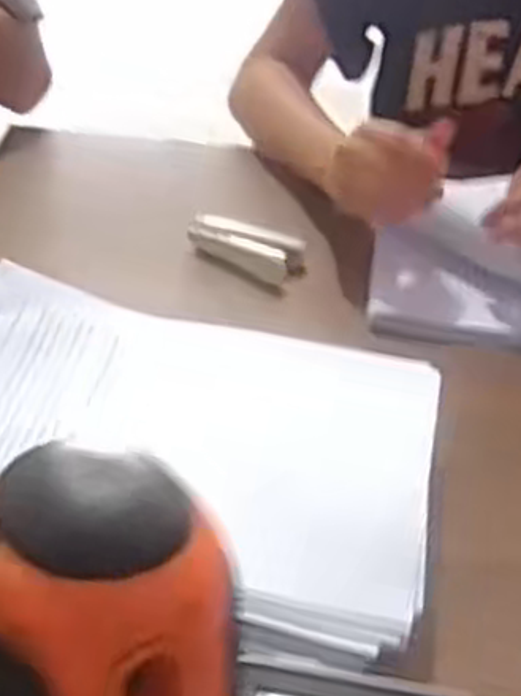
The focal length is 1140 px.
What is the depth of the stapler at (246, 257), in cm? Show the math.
Edge pixels: (187, 233), (305, 270)
Physical size ≈ 9.6 cm
Apparent size = √((305 − 187)² + (270 − 233)²) = 124 px
Depth = focal length × physical size ÷ apparent size = 1140 × 9.6 ÷ 124 = 88.3 cm
